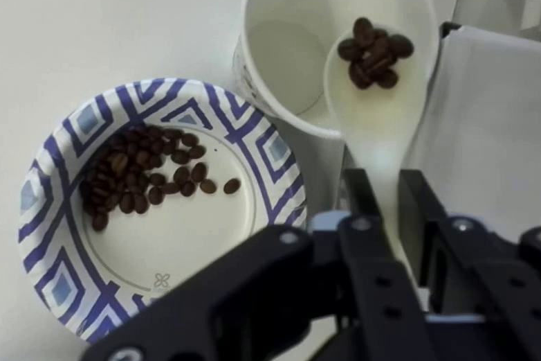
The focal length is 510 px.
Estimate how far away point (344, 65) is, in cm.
19.1
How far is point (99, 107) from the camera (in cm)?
25.8
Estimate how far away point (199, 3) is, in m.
0.307
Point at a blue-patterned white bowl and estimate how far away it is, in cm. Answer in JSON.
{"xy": [102, 274], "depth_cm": 28.8}
